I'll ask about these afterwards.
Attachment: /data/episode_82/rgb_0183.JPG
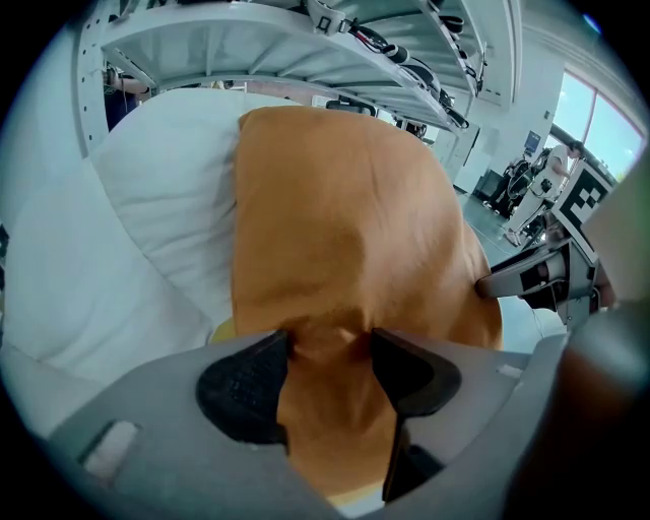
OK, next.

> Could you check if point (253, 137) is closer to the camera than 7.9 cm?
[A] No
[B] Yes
A
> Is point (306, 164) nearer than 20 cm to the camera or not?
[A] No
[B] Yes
B
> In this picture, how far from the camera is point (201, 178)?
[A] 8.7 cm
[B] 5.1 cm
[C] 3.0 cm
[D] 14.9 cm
D
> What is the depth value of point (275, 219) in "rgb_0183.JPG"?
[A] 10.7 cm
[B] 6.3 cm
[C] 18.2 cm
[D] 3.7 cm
A
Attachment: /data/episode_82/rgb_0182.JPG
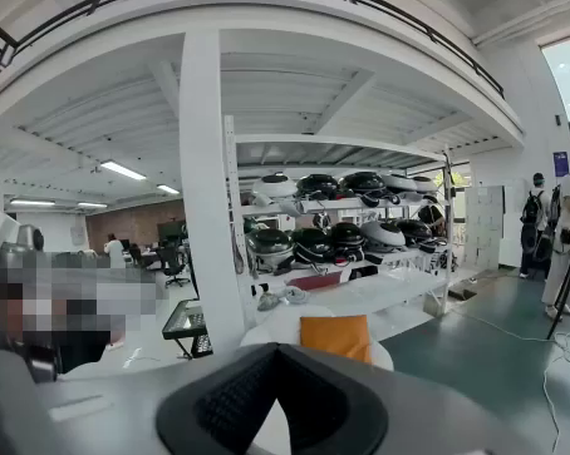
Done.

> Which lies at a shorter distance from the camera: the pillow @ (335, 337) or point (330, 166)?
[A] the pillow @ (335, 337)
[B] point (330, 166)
A
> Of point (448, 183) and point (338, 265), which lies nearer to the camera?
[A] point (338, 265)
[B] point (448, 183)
A
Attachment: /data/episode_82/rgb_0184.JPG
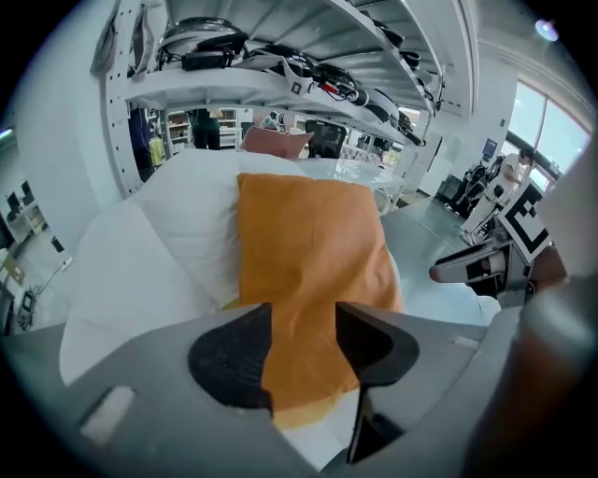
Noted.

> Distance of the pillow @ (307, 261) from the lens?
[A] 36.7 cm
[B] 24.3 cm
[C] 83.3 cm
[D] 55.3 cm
B
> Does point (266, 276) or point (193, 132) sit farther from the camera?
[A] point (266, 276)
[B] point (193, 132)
B
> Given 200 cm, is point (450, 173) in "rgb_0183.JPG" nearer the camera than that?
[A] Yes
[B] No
B
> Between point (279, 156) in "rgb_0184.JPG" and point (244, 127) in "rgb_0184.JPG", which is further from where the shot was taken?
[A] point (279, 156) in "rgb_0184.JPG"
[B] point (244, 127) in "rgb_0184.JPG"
B
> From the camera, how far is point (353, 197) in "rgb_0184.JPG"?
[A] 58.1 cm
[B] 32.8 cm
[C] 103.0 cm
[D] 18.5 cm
B
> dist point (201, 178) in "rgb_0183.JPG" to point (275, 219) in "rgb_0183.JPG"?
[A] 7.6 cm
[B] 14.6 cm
B
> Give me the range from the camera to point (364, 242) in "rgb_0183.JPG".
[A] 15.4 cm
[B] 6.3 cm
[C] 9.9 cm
C
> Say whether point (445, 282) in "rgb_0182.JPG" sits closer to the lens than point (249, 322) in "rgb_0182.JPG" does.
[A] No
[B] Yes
A
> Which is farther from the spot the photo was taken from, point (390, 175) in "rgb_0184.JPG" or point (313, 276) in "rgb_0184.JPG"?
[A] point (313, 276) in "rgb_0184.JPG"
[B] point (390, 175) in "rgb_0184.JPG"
B
